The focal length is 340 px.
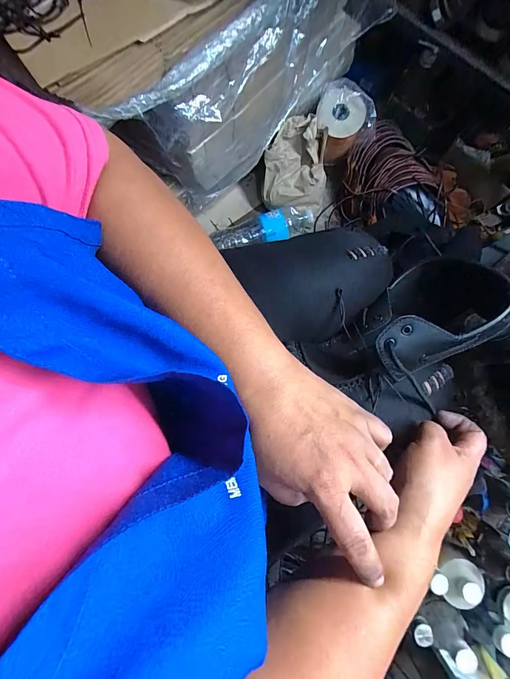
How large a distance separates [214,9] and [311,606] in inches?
23.09

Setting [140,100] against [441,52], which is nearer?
[140,100]

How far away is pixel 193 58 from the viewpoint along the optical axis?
392mm

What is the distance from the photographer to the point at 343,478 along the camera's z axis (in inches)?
8.63

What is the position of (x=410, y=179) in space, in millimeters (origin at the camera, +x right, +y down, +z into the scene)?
(339, -348, 709)

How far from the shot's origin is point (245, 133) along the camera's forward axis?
22.18 inches

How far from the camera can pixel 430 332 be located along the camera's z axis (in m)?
0.286

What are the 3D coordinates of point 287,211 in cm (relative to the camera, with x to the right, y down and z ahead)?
(7.6, -29.7, 77.2)

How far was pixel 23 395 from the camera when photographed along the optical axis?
5.67 inches

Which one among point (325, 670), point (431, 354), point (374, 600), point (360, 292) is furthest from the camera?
point (360, 292)

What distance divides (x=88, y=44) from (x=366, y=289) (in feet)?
1.349

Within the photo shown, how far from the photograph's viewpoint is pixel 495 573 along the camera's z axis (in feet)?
1.899

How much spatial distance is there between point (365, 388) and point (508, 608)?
2.288 ft

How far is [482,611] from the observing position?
0.573m

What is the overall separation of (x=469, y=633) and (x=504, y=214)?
2.705ft

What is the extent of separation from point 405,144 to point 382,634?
818mm

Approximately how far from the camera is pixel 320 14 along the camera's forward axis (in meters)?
0.484

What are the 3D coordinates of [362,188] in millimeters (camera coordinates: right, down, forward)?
(244, -341, 741)

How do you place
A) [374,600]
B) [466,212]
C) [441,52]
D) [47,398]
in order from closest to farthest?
[47,398]
[374,600]
[441,52]
[466,212]

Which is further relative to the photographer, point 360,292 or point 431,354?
point 360,292

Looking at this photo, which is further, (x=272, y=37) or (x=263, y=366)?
(x=272, y=37)

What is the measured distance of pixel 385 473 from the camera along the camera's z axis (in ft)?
0.782

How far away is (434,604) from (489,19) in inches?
38.62
